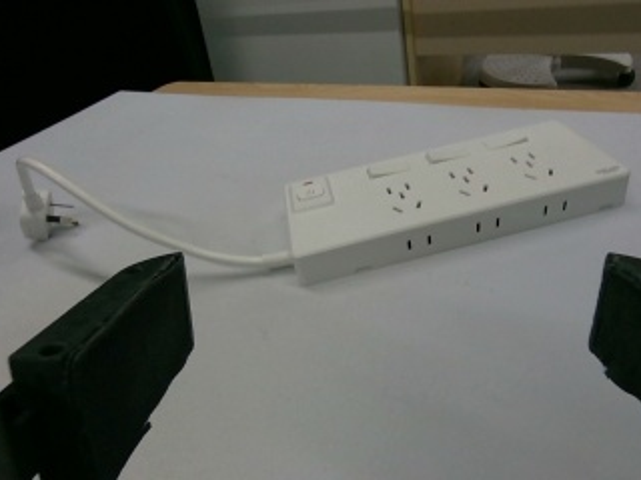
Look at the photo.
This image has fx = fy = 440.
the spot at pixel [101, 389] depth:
0.07 m.
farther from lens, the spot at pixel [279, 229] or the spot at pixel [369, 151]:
The spot at pixel [369, 151].
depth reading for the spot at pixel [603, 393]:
0.18 m.
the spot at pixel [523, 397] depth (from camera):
0.18 m.
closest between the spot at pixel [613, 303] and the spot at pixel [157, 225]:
The spot at pixel [613, 303].
